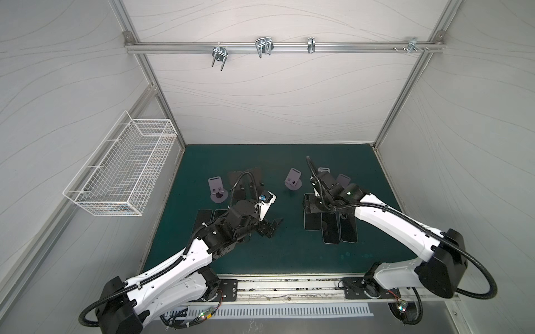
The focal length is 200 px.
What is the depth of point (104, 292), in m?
0.421
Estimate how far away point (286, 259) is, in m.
0.829
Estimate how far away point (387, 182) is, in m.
1.087
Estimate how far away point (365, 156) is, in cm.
120.4
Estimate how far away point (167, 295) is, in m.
0.527
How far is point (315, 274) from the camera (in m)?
0.805
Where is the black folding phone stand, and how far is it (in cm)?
(236, 178), 95.7 cm
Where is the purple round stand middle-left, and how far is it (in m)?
(218, 193), 0.969 m
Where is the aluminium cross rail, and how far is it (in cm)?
(427, 47), 80.7 cm
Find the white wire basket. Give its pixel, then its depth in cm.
(121, 176), 69.8 cm
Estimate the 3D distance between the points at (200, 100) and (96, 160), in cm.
53.2
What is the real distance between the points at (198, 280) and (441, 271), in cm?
62.2
